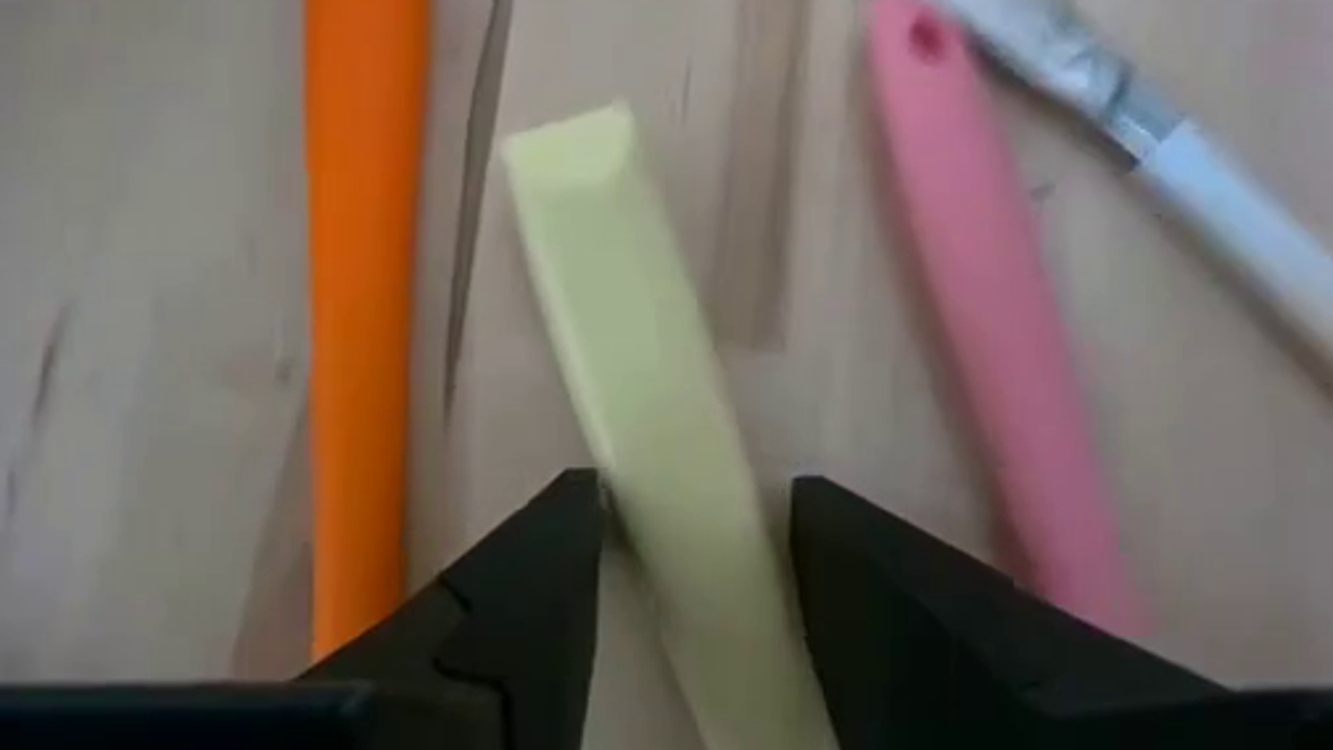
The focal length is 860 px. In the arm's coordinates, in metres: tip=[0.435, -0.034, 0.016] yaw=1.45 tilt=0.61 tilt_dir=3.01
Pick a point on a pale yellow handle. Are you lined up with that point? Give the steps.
Pale yellow handle: pixel (653, 429)
Spot straight below the gripper: (698, 508)
Error right in the picture ≈ -0.006 m
Error up in the picture ≈ 0.009 m
Picture right, in the arm's axes = (cos(yaw), sin(yaw)) = (cos(1.45), sin(1.45)) = (0.121, 0.993)
Picture up, in the arm's axes = (-sin(yaw), cos(yaw)) = (-0.993, 0.121)
Move = error right * picture right + error up * picture up = -0.006 * (0.121, 0.993) + 0.009 * (-0.993, 0.121) = (-0.010, -0.005) m
New position = tip + move = (0.435, -0.034) + (-0.010, -0.005) = (0.425, -0.039) m
Length of the move = sqrt((-0.010)^2 + (-0.005)^2) = 0.011 m
Lined up (within 0.02 m)? 0.011 < 0.02, so yes
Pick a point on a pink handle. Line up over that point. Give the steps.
Pink handle: pixel (985, 273)
Spot straight below the gripper: (698, 508)
Error right in the picture ≈ 0.036 m
Error up in the picture ≈ 0.028 m
Picture right, in the arm's axes = (cos(yaw), sin(yaw)) = (cos(1.45), sin(1.45)) = (0.121, 0.993)
Picture up, in the arm's axes = (-sin(yaw), cos(yaw)) = (-0.993, 0.121)
Move = error right * picture right + error up * picture up = 0.036 * (0.121, 0.993) + 0.028 * (-0.993, 0.121) = (-0.023, 0.039) m
New position = tip + move = (0.435, -0.034) + (-0.023, 0.039) = (0.412, 0.005) m
Length of the move = sqrt((-0.023)^2 + 0.039^2) = 0.045 m
Lined up before the move (within 0.02 m)? 0.045 >= 0.02, so no
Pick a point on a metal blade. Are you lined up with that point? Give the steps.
Metal blade: pixel (1009, 22)
Spot straight below the gripper: (698, 508)
Error right in the picture ≈ 0.044 m
Error up in the picture ≈ 0.065 m
Picture right, in the arm's axes = (cos(yaw), sin(yaw)) = (cos(1.45), sin(1.45)) = (0.121, 0.993)
Picture up, in the arm's axes = (-sin(yaw), cos(yaw)) = (-0.993, 0.121)
Move = error right * picture right + error up * picture up = 0.044 * (0.121, 0.993) + 0.065 * (-0.993, 0.121) = (-0.059, 0.052) m
New position = tip + move = (0.435, -0.034) + (-0.059, 0.052) = (0.376, 0.018) m
Length of the move = sqrt((-0.059)^2 + 0.052^2) = 0.079 m
Lined up (within 0.02 m)? 0.079 >= 0.02, so no
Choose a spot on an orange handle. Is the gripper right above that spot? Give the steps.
Orange handle: pixel (370, 220)
Spot straight below the gripper: (698, 508)
Error right in the picture ≈ -0.043 m
Error up in the picture ≈ 0.035 m
Picture right, in the arm's axes = (cos(yaw), sin(yaw)) = (cos(1.45), sin(1.45)) = (0.121, 0.993)
Picture up, in the arm's axes = (-sin(yaw), cos(yaw)) = (-0.993, 0.121)
Move = error right * picture right + error up * picture up = -0.043 * (0.121, 0.993) + 0.035 * (-0.993, 0.121) = (-0.040, -0.038) m
New position = tip + move = (0.435, -0.034) + (-0.040, -0.038) = (0.395, -0.072) m
Length of the move = sqrt((-0.040)^2 + (-0.038)^2) = 0.055 m
Lined up (within 0.02 m)? 0.055 >= 0.02, so no
